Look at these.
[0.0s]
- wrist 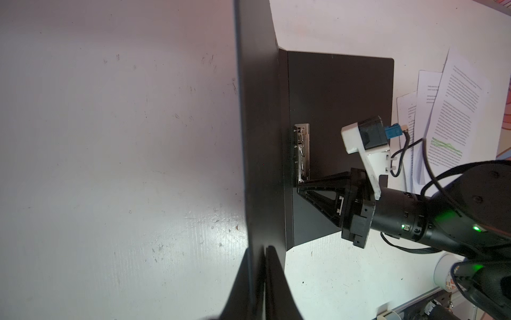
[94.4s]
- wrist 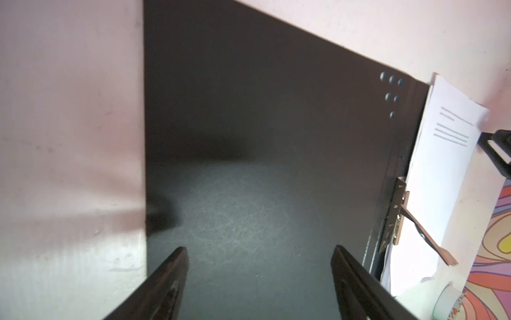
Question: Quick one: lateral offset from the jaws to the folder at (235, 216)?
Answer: left: 0.014 meters

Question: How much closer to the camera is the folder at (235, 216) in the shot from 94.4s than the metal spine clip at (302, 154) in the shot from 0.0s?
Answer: 0.170 meters

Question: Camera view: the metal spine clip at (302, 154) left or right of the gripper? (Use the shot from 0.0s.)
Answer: right

